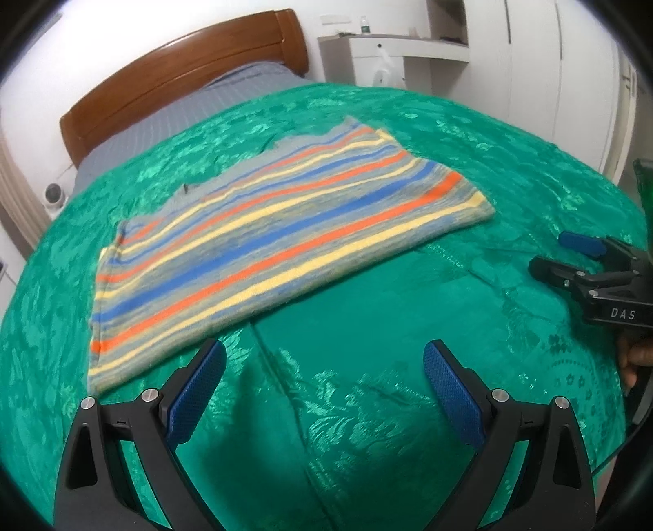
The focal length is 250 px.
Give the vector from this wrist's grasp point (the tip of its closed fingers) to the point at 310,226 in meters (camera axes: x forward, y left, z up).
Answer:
(0.033, 0.009, 0.063)

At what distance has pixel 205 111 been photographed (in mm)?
909

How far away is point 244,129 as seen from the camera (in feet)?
1.34

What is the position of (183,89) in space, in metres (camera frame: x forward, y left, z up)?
(1.049, 0.871, 1.112)

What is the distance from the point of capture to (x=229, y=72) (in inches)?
42.30

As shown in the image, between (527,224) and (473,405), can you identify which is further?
(527,224)

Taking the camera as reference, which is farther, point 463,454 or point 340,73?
point 340,73

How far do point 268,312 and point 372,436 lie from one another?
3.23 inches

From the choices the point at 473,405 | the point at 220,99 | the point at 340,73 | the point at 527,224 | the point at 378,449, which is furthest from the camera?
the point at 340,73

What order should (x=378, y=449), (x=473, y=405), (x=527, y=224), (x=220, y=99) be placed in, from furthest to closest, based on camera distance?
(x=220, y=99)
(x=527, y=224)
(x=378, y=449)
(x=473, y=405)

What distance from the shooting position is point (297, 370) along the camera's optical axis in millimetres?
107

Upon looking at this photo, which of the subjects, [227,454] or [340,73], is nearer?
[227,454]

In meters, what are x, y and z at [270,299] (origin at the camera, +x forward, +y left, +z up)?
(0.128, 0.028, -0.016)

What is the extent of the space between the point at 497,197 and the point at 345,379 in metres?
0.19

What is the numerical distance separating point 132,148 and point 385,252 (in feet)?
4.25

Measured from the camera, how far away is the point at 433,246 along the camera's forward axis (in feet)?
0.47

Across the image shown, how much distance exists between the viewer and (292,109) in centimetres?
45.0

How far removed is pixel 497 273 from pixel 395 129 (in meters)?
0.25

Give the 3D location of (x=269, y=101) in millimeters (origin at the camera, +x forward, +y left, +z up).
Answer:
(587, 157, 482)

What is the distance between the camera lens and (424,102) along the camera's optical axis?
35.6cm

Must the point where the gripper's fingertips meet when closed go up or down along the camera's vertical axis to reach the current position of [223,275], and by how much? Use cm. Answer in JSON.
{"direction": "up", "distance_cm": 3.1}

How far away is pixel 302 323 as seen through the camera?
12.3 cm

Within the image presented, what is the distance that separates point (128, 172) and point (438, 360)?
2.551ft

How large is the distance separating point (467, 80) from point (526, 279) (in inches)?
90.79

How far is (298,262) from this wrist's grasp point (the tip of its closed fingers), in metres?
0.04

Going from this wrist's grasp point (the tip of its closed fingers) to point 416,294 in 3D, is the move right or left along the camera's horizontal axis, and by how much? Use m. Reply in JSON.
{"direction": "right", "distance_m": 0.048}

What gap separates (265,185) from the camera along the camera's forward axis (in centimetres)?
21.7
